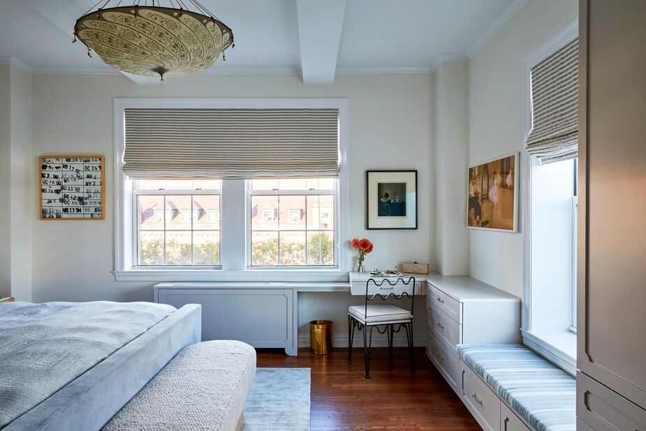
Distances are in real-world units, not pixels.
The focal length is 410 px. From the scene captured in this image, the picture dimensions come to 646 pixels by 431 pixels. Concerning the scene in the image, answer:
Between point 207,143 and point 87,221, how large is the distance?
4.80 ft

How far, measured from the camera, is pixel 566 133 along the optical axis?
2252 mm

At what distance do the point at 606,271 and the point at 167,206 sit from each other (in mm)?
3923

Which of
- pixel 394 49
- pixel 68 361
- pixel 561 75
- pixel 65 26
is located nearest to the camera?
pixel 68 361

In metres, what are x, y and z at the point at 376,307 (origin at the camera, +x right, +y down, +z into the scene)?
(0.49, 0.83, 3.68)

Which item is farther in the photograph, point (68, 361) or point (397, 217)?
point (397, 217)

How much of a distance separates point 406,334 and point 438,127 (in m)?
2.11

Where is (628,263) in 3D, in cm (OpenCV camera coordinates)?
(91, 14, 121)

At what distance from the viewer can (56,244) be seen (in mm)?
4148

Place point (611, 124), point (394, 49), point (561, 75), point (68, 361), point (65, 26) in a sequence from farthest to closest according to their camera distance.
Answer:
1. point (394, 49)
2. point (65, 26)
3. point (561, 75)
4. point (68, 361)
5. point (611, 124)

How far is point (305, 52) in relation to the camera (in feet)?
10.8

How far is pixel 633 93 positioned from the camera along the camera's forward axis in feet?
3.92

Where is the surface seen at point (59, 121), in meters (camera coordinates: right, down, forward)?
(-2.67, -0.95, 4.11)

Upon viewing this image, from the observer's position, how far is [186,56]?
2.18 metres

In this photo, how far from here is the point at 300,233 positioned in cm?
429

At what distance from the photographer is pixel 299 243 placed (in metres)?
4.29

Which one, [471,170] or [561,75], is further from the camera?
[471,170]

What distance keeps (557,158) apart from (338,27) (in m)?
1.69

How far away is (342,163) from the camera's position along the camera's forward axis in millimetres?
4148

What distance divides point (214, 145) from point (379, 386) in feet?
8.98

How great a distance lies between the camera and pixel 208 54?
88.3 inches

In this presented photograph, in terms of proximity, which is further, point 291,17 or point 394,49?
point 394,49

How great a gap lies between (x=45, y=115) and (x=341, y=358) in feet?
12.5
